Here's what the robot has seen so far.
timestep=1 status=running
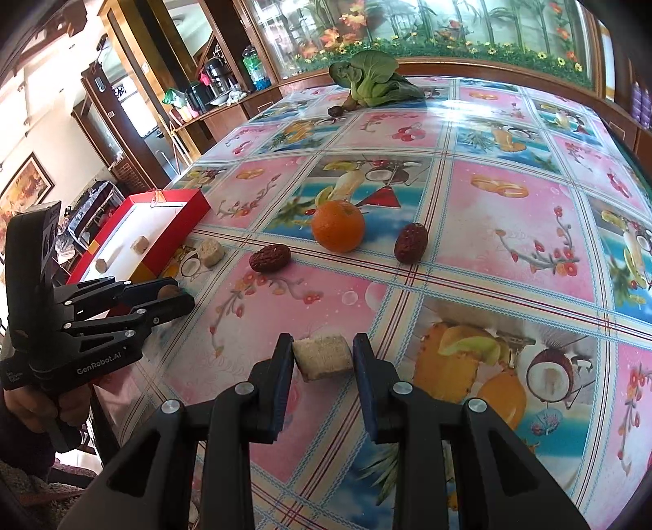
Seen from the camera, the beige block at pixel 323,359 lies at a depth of 4.5 inches.
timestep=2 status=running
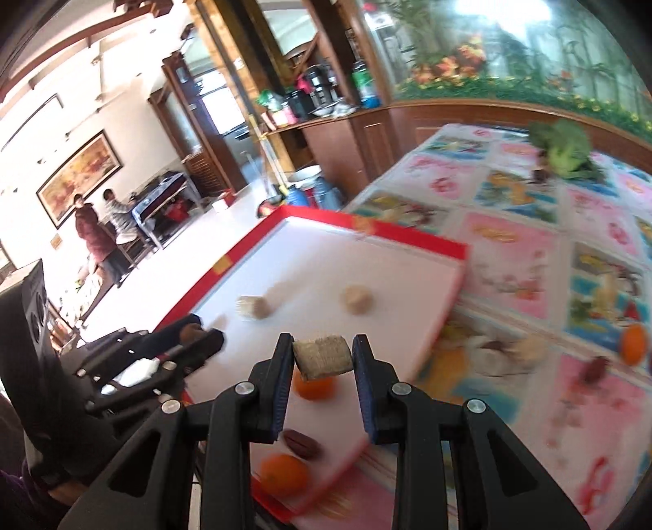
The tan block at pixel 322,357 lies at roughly 4.5 inches from the camera.
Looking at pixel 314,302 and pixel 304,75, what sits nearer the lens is pixel 314,302.
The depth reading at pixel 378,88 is 43.4 inches.
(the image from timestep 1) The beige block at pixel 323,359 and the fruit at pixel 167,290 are 5.9 inches apart.
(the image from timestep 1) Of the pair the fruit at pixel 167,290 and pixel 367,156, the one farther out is pixel 367,156.
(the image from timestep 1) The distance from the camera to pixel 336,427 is 4.2 inches.
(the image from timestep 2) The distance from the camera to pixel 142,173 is 137.0 inches.
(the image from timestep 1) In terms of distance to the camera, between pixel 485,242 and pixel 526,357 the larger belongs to pixel 485,242.
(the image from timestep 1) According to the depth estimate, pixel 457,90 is 12.3 inches from the camera.
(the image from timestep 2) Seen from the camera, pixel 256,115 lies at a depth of 67.6 inches.
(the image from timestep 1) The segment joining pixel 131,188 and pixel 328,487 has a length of 179.8 inches.
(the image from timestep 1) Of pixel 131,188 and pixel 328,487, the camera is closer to pixel 328,487.
